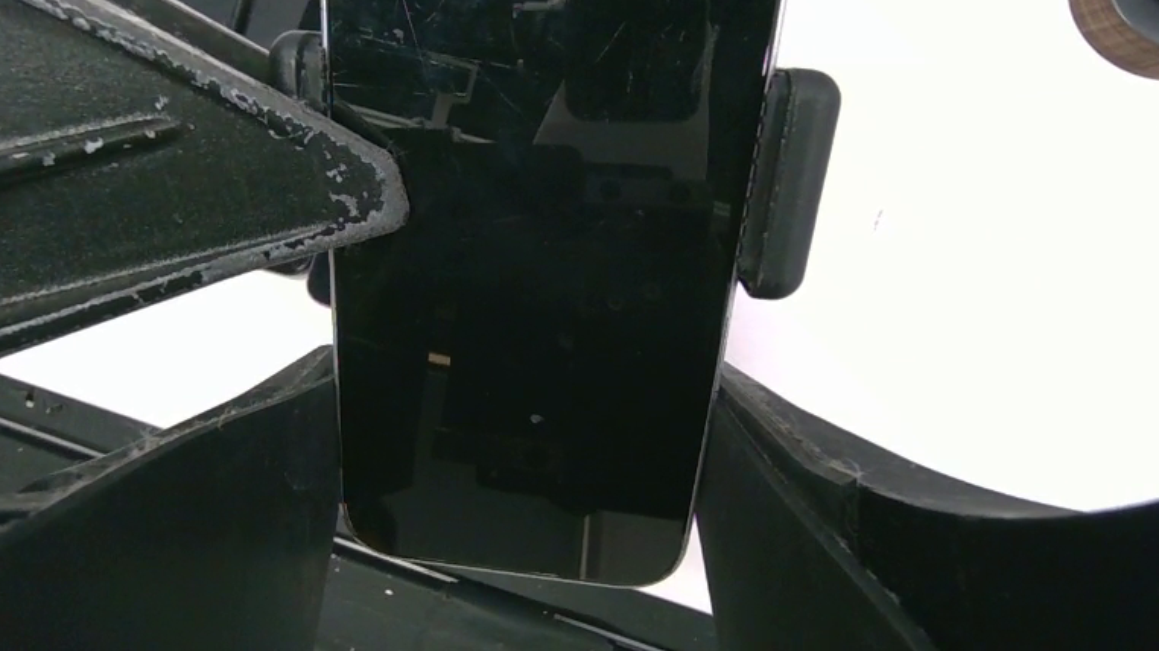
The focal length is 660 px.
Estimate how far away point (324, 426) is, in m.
0.12
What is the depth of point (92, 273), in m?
0.10
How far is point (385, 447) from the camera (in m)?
0.13
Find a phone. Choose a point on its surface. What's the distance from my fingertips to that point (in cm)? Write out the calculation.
Where the fingertips would meet: pixel (519, 367), depth ~ 14.9 cm
Phone: pixel (560, 98), depth ~ 10.1 cm
Ahead = object depth - fingertip depth = 10.1 - 14.9 = -4.8 cm
Right of the fingertips ~ 0.7 cm
Down from the fingertips ~ -4.7 cm
Straight-line distance = sqrt(ahead**2 + right**2 + down**2) = sqrt((-4.8)**2 + 0.7**2 + (-4.7)**2) = 6.8 cm
